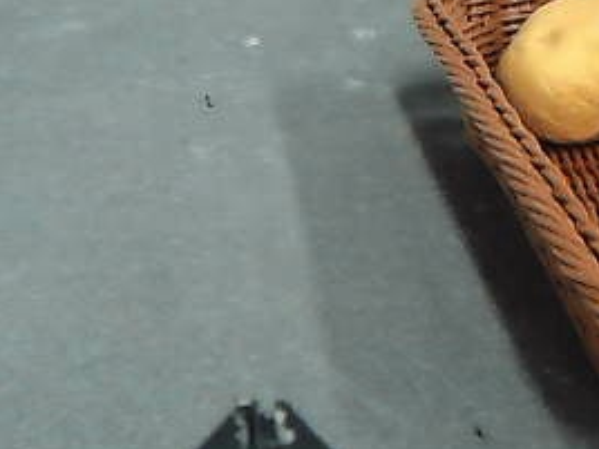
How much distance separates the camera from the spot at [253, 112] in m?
0.493 m
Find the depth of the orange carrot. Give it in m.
I can't spot any orange carrot.
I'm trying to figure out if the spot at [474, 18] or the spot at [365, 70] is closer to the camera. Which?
the spot at [474, 18]
